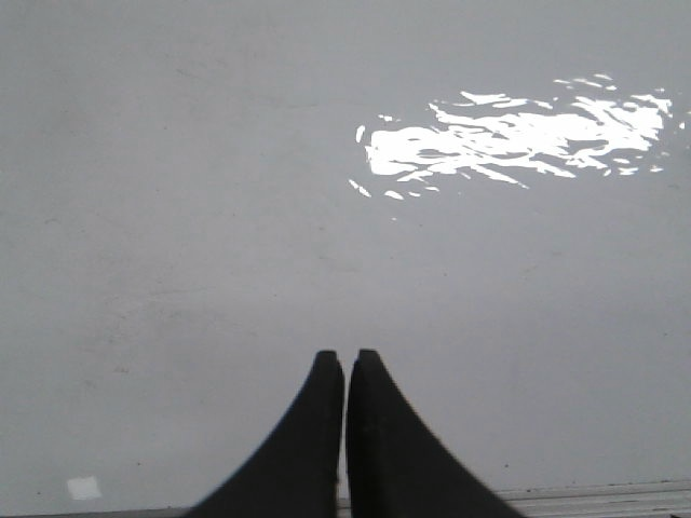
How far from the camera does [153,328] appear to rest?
20.2 cm

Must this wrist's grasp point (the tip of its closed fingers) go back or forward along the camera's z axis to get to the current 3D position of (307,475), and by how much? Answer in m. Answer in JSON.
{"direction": "back", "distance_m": 0.047}

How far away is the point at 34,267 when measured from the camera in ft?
0.691

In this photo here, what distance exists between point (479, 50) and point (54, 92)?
18.3 centimetres

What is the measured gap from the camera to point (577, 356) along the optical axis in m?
0.194

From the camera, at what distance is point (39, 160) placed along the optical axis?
0.222 meters

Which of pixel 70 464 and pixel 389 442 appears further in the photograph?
pixel 70 464

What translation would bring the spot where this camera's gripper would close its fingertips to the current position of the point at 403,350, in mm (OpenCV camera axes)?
(22, 9, 81)

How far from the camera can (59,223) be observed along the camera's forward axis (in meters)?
0.215

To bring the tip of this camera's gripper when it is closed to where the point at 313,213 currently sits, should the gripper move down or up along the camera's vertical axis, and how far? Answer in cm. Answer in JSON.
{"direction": "up", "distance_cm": 4.3}

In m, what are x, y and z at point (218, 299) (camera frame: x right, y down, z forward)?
(-0.049, 0.024, 0.205)

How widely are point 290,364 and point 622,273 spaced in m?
0.128

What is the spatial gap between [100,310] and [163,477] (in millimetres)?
66

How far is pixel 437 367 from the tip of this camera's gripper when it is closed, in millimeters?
87

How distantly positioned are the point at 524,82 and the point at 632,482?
0.155m

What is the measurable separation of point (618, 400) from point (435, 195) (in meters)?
0.098

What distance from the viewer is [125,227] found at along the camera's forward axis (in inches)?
8.42

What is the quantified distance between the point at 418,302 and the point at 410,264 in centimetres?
1.5

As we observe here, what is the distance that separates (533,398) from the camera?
19.0cm

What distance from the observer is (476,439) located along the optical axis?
0.613ft

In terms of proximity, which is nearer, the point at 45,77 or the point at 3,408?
the point at 3,408

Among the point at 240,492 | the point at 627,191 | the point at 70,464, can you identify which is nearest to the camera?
the point at 240,492

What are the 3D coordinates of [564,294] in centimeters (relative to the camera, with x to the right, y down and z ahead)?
(8.1, 2.1, 20.0)

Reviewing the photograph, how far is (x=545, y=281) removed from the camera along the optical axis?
0.202 meters

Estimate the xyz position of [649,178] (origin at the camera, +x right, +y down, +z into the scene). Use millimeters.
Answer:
(119, -23, 211)

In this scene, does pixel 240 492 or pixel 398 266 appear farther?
pixel 398 266

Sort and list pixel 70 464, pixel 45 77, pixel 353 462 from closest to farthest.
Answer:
pixel 353 462, pixel 70 464, pixel 45 77
